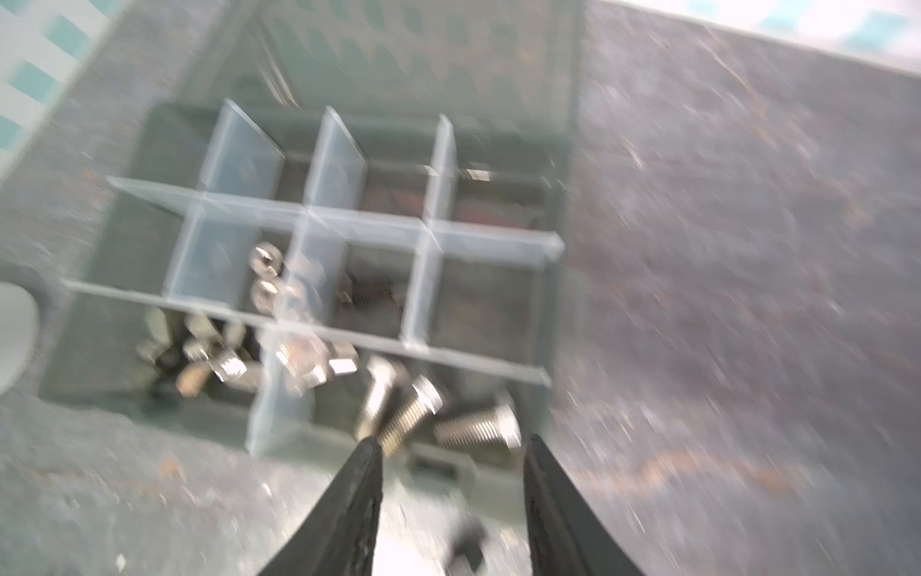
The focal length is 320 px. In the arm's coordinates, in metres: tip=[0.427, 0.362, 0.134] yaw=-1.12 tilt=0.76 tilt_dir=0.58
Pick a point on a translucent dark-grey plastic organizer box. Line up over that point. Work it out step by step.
Translucent dark-grey plastic organizer box: pixel (468, 207)
Going straight down, the gripper lands at: (469, 417)
Gap right in the picture ~ 0.001 m
Gap up in the picture ~ 0.133 m
Picture right, in the arm's axes = (cos(yaw), sin(yaw)) = (cos(-1.12), sin(-1.12)) = (0.436, -0.900)
Picture up, in the arm's axes = (-sin(yaw), cos(yaw)) = (0.900, 0.436)
Move = gap right * picture right + gap up * picture up = 0.001 * (0.436, -0.900) + 0.133 * (0.900, 0.436) = (0.120, 0.057) m
Goal = tip + move = (0.427, 0.362) + (0.120, 0.057) = (0.547, 0.419) m
Length of the move = sqrt(0.120**2 + 0.057**2) = 0.133 m
Lined up already (within 0.02 m)? 0.133 >= 0.02, so no
